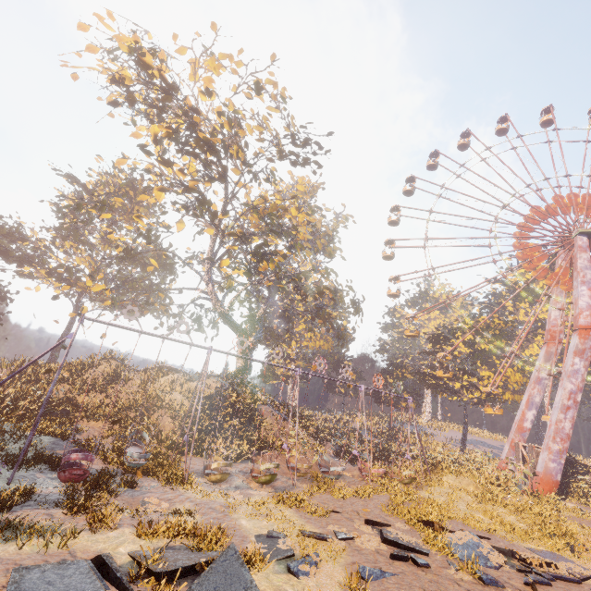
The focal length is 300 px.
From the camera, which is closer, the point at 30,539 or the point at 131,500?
the point at 30,539

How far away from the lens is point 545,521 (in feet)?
51.4

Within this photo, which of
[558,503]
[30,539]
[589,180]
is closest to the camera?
[30,539]

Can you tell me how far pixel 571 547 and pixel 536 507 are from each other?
13.5 ft

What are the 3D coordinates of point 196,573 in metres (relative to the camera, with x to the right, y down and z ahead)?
(-2.36, 6.60, 7.03)

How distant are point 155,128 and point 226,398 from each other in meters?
20.6

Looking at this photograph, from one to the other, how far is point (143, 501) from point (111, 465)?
4.36 m

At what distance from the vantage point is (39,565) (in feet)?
20.7

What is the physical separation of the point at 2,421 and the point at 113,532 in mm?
12016

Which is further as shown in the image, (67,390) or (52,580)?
(67,390)

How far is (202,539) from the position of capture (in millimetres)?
8187

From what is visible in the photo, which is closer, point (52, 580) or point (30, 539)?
point (52, 580)

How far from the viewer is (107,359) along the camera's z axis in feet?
89.4

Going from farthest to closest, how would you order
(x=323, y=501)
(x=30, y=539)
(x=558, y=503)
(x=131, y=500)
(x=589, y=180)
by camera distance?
(x=589, y=180) → (x=558, y=503) → (x=323, y=501) → (x=131, y=500) → (x=30, y=539)

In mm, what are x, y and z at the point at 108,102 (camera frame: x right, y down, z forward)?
(-11831, -12226, 18642)

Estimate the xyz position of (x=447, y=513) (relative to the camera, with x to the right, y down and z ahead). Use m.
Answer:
(7.83, 11.29, 15.37)

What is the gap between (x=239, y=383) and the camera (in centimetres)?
3041

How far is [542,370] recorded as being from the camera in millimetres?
33568

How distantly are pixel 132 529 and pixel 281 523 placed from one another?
5.09m

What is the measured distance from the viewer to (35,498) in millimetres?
9318

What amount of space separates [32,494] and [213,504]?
5.80 metres

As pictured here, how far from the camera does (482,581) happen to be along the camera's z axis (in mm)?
9318

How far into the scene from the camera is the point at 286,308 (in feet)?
146
